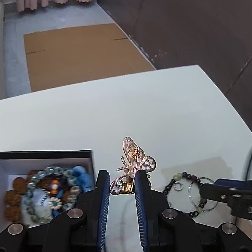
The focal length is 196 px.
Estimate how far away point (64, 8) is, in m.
1.40
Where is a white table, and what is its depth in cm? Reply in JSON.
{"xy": [87, 114], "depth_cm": 28.3}
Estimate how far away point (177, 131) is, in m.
0.29
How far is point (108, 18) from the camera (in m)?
1.39
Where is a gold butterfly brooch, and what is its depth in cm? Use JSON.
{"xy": [133, 166], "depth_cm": 13.2}
